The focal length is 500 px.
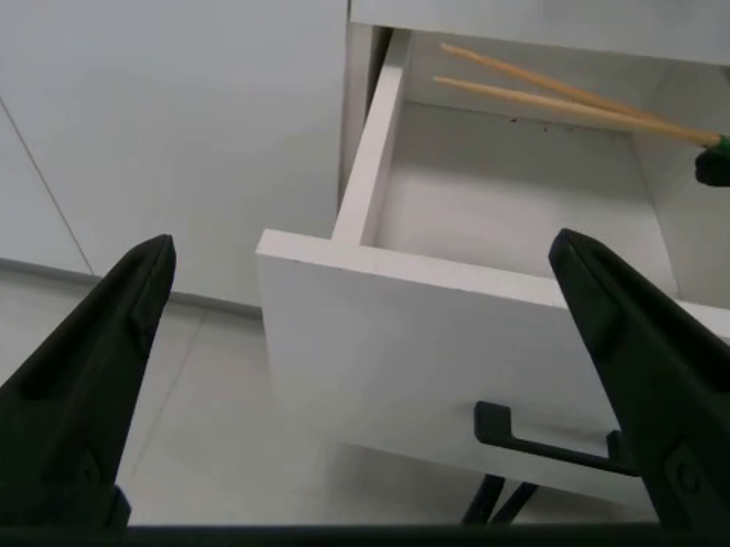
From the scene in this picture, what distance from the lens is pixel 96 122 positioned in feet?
1.759

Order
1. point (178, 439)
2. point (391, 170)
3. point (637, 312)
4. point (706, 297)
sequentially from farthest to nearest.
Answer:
1. point (178, 439)
2. point (391, 170)
3. point (706, 297)
4. point (637, 312)

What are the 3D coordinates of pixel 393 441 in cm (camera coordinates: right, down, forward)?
(2.2, 13.1, 38.9)

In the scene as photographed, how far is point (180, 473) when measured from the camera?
679 mm

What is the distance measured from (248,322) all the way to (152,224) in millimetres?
254

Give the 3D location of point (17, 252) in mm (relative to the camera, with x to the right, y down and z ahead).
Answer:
(-546, -32, 744)

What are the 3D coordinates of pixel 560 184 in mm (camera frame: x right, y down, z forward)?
(217, -99, 571)

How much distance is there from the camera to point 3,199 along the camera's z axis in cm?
65.8

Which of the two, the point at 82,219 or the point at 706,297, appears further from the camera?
the point at 82,219

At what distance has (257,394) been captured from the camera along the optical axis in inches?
29.73

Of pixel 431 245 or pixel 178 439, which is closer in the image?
pixel 431 245

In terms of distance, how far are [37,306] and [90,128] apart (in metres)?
0.461

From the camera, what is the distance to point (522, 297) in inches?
9.45

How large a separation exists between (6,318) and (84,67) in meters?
0.560

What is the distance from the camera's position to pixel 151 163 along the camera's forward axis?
0.566m

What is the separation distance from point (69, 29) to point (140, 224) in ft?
0.813

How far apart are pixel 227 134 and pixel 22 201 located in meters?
0.357

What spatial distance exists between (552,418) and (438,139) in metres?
0.383

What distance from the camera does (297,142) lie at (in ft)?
1.680

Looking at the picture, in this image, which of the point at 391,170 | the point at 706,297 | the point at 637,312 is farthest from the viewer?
the point at 391,170

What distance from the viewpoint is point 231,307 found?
830mm

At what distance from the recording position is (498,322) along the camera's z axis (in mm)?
254

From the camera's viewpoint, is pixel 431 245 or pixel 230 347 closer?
pixel 431 245
